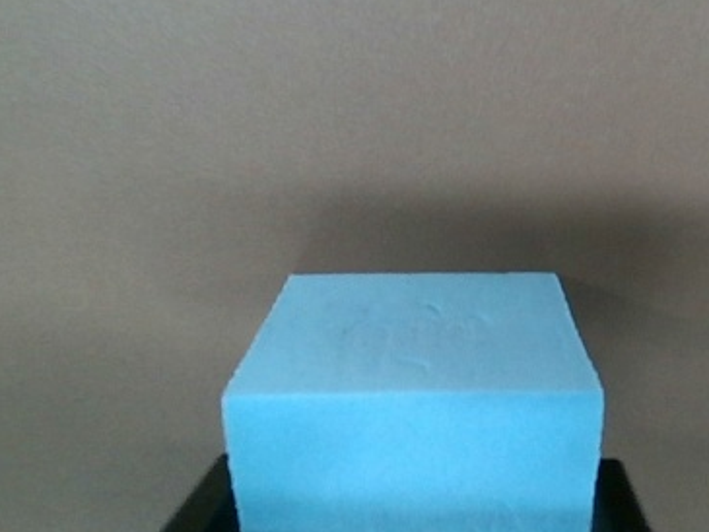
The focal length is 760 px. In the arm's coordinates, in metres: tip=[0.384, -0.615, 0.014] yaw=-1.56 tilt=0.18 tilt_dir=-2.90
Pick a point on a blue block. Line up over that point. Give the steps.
Blue block: at (408, 466)
Spot straight below the gripper: (421, 487)
Gap right in the image: about -0.001 m
Gap up in the image: about 0.029 m
Image right, in the arm's axes = (cos(yaw), sin(yaw)) = (cos(-1.56), sin(-1.56)) = (0.011, -1.000)
Image up, in the arm's axes = (-sin(yaw), cos(yaw)) = (1.000, 0.011)
Move = gap right * image right + gap up * image up = -0.001 * (0.011, -1.000) + 0.029 * (1.000, 0.011) = (0.029, 0.001) m
Goal = tip + move = (0.384, -0.615) + (0.029, 0.001) = (0.413, -0.614) m
Length of the move = sqrt(0.029^2 + 0.001^2) = 0.029 m
Lined up already (within 0.02 m)? 0.029 >= 0.02, so no
